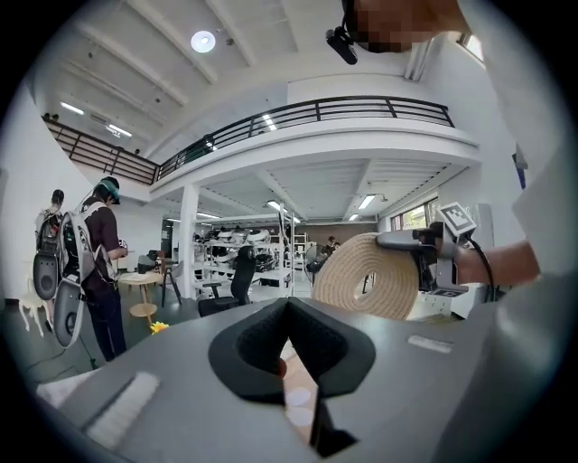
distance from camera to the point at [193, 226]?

8.1 feet

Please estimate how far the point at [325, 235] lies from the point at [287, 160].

13.8 feet

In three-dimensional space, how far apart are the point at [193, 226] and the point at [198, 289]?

5.1 feet

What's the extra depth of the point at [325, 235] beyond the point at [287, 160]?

12.1 feet

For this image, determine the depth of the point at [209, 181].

7.9 feet

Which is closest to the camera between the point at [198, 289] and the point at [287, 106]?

the point at [287, 106]

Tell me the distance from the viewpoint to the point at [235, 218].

6.7 feet

